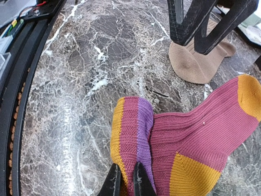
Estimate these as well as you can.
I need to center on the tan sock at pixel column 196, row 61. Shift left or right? Right
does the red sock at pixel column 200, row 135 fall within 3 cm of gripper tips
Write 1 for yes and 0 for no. 0
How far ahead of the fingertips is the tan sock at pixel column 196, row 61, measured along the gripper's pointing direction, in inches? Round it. 4 in
